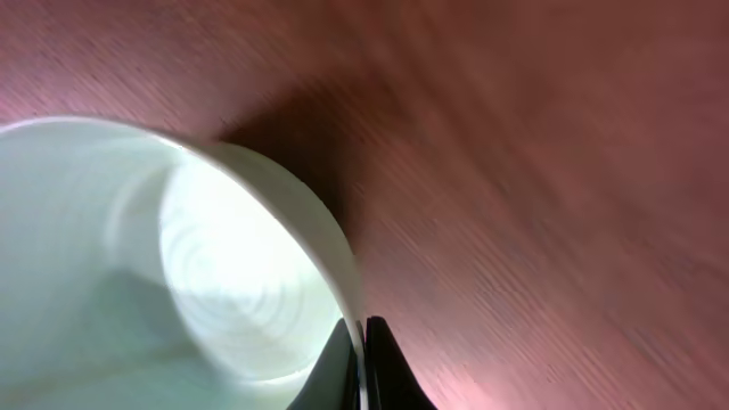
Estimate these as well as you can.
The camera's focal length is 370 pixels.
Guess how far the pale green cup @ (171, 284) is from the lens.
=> 12.7 cm.
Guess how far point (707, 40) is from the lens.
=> 10.7 cm.
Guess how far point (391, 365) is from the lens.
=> 6.8 cm.
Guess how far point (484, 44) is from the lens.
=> 11.2 cm.
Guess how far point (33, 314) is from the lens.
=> 10.8 cm.
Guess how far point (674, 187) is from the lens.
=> 12.0 cm.
